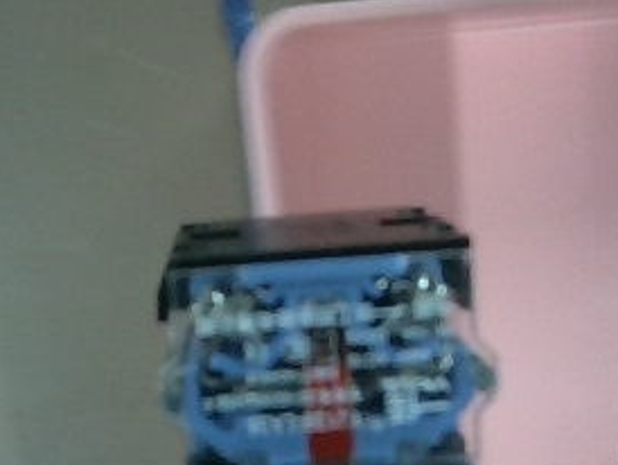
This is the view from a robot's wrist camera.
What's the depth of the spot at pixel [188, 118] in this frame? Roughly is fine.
About 32 cm.
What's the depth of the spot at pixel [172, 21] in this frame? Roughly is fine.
About 32 cm.
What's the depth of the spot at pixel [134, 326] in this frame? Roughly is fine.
About 33 cm.
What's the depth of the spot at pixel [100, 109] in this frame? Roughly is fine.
About 32 cm.
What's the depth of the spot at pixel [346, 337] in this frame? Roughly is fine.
About 11 cm.
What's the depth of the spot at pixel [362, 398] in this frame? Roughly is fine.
About 11 cm.
